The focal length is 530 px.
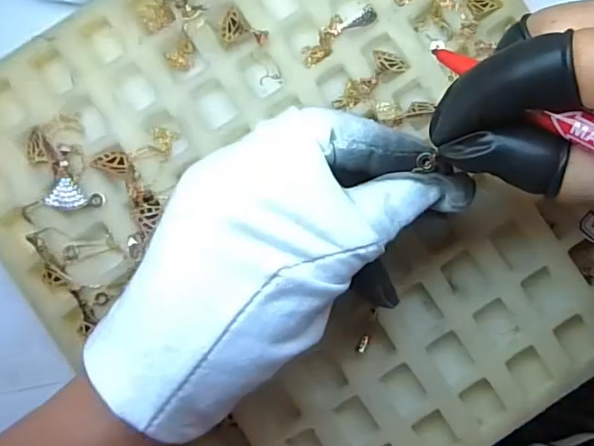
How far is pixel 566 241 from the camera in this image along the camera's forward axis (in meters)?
0.215

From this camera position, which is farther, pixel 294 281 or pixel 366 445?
pixel 366 445

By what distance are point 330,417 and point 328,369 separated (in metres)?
0.020

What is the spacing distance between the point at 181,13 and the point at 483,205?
0.520ft

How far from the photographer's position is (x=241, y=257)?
0.159m

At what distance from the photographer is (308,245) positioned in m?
0.163

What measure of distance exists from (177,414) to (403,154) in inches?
4.10

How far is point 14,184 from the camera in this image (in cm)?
26.5

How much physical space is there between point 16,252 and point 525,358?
0.752 feet

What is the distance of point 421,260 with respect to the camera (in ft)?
0.749

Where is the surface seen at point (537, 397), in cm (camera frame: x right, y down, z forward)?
(10.6, 7.7, 21.6)

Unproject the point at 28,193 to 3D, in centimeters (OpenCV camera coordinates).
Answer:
(-11.5, -1.3, 26.5)

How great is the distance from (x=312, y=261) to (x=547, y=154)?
7.8 centimetres

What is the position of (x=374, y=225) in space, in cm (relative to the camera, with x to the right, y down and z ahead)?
(2.5, 0.1, 16.8)

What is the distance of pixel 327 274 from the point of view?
0.164 meters

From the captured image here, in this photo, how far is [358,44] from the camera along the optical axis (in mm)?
237

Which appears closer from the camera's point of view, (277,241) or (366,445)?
(277,241)

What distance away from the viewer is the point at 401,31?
0.768ft

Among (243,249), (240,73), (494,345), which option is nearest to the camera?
(243,249)

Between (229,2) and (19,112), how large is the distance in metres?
0.105

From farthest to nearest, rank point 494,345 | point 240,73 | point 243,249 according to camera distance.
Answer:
1. point 240,73
2. point 494,345
3. point 243,249

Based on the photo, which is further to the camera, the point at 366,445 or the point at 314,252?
the point at 366,445

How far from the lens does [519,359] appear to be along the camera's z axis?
0.221m
